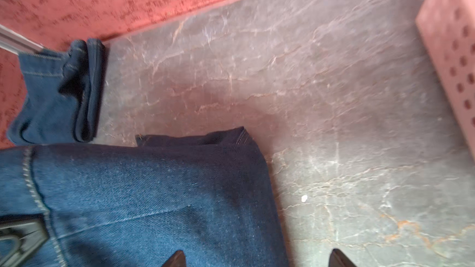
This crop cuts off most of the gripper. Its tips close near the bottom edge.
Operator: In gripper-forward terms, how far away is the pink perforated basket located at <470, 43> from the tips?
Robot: Around 3.6 in
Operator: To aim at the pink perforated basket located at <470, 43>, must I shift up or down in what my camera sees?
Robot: Up
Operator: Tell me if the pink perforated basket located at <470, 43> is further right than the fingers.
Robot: Yep
